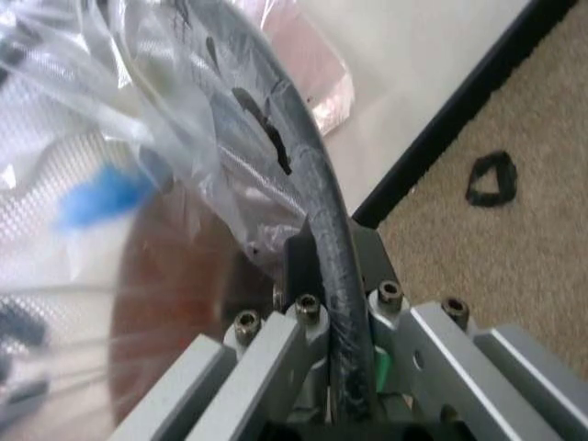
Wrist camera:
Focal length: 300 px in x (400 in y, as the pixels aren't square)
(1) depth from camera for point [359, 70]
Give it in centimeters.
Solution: about 39.4 cm
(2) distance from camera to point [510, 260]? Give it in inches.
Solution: about 13.9 in
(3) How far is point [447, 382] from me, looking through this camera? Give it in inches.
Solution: about 2.6 in
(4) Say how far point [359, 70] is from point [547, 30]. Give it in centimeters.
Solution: about 25.5 cm
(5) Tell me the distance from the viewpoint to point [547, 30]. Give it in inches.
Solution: about 15.6 in
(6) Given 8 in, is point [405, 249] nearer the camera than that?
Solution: nope
